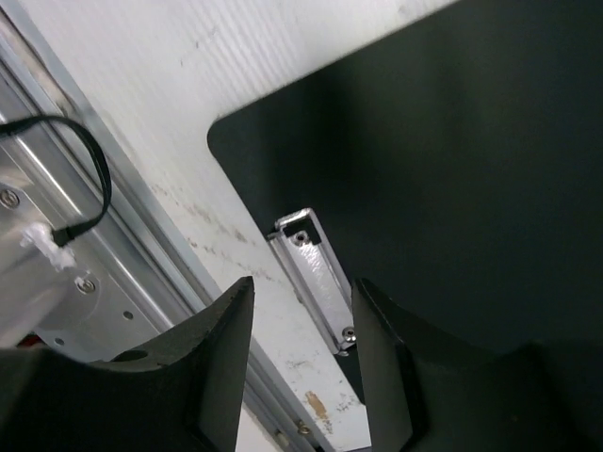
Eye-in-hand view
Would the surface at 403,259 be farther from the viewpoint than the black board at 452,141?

Yep

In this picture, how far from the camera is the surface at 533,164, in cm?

17.1 cm

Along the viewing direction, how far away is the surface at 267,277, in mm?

217 mm

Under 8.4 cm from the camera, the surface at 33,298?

Nope

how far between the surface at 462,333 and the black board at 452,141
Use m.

0.119 m

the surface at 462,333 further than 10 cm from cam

Yep

